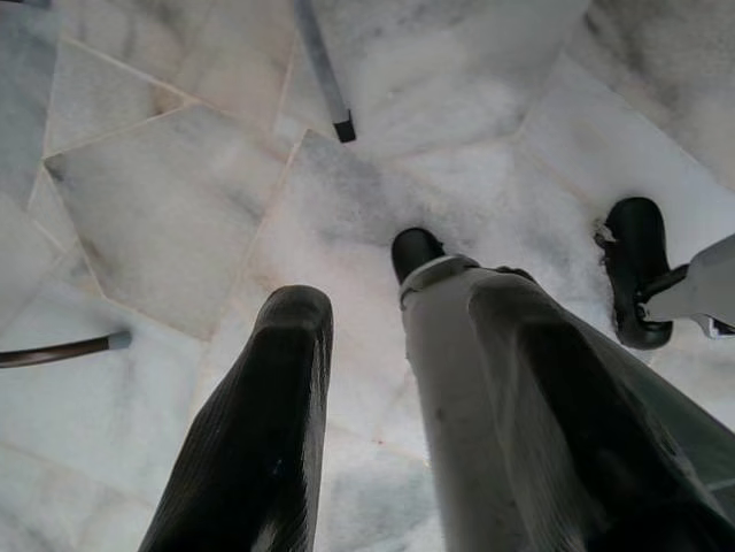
estimated depth of the spot at pixel <134, 468> (inches): 28
estimated depth of the spot at pixel <140, 399> (inches): 28
estimated depth of the spot at pixel <41, 84> (inches): 25
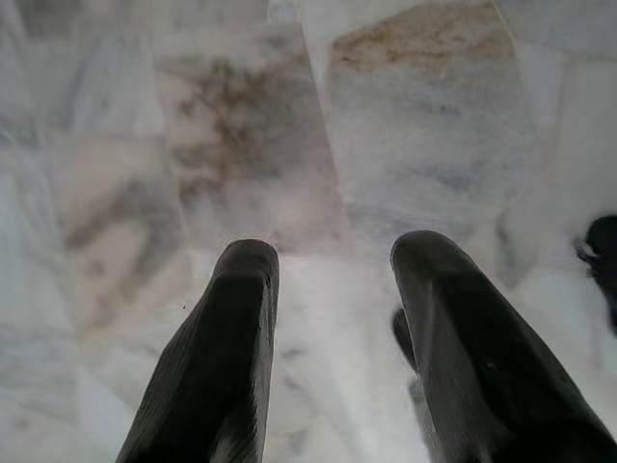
estimated depth of the spot at pixel <309, 108> (inches): 27
estimated depth of the spot at pixel <113, 81> (inches): 34
estimated depth of the spot at pixel <54, 43> (inches): 35
